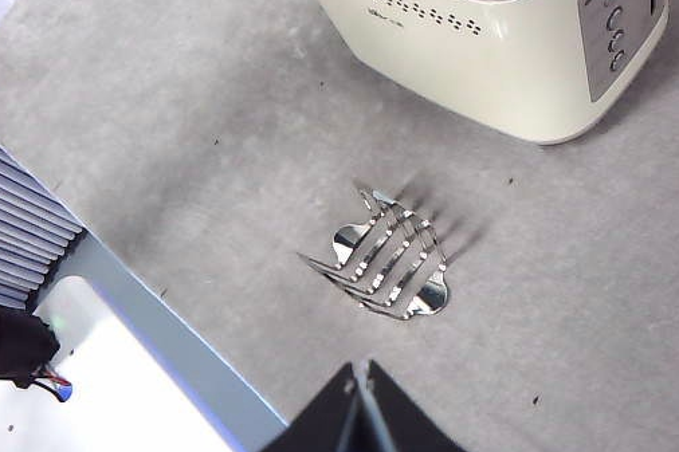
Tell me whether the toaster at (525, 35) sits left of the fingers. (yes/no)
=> No
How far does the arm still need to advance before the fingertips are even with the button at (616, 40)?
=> 29.2 cm
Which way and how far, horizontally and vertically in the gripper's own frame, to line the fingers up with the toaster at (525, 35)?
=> Right by 9.0 cm, up by 6.7 cm
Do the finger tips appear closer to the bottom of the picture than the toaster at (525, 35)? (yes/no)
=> Yes
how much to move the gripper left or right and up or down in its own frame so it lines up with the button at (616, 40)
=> Right by 15.6 cm, up by 6.3 cm
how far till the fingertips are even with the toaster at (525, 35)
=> 25.1 cm
